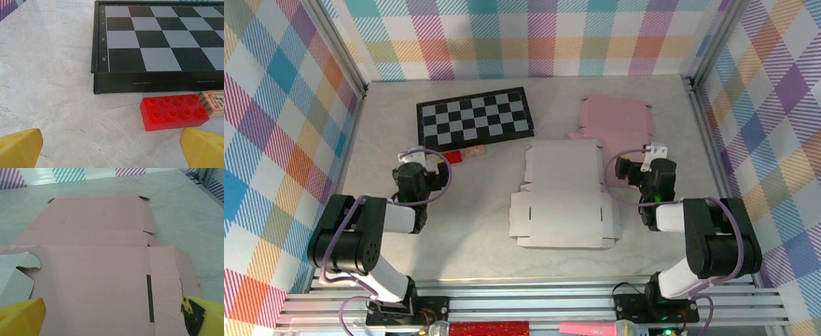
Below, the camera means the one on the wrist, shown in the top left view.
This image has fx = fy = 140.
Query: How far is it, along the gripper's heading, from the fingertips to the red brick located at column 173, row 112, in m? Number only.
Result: 0.04
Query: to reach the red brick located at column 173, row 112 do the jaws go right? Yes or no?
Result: yes
